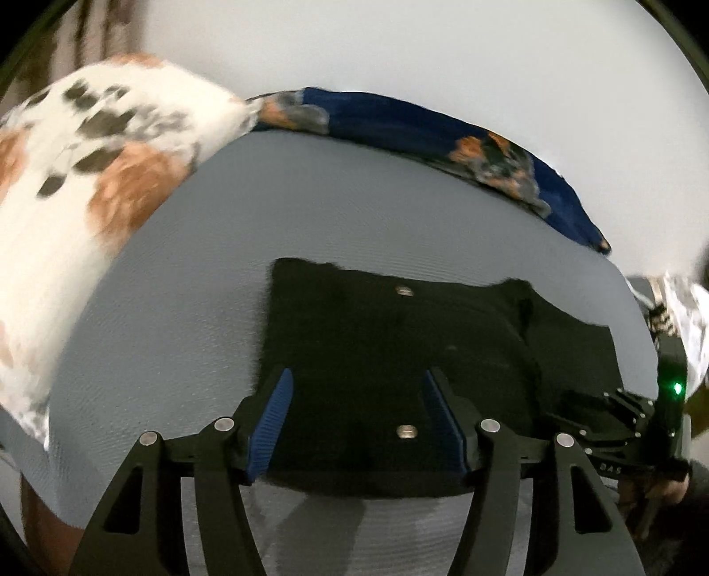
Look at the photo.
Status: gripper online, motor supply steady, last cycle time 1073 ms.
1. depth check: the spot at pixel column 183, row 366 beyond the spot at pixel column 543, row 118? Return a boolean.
False
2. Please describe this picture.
A black gripper reaches over a black piece of cloth on a grey surface, with a navy floral cloth at the far edge, a cream floral fabric item on the left and another robot arm with a green light on the right.
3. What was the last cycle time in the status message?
1073 ms
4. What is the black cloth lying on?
A grey surface
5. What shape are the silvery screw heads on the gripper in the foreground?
Round
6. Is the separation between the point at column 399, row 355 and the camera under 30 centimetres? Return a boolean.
True
